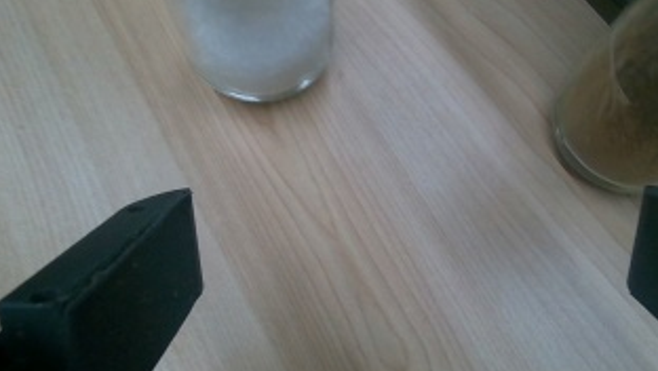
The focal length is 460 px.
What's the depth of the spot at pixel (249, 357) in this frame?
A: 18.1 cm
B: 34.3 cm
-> A
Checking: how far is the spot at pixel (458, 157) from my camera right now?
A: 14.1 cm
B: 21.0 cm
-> B
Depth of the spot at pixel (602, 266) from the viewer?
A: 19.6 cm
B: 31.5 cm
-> A
